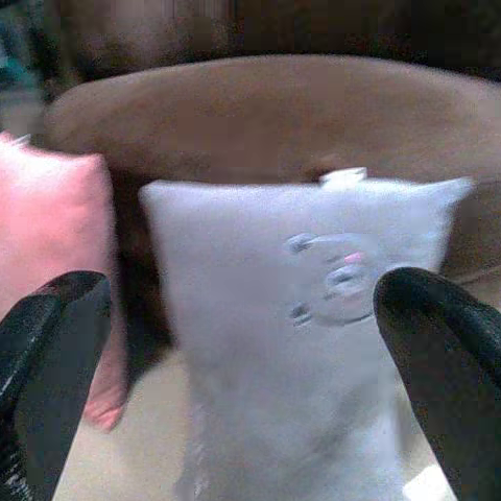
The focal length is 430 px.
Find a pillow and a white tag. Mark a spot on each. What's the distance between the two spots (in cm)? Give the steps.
Pillow: pixel (271, 270), depth ≈ 36.4 cm
White tag: pixel (343, 177), depth ≈ 38.6 cm
Difference in the image plane ≈ 10.7 cm
Depth difference = 38.6 − 36.4 = 2.2 cm
Straight-line distance = √(difference in the image plane² + depth difference²) = √(10.7² + 2.2²) = 10.9 cm
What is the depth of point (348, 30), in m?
0.813
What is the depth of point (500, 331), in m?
0.068
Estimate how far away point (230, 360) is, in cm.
38.8
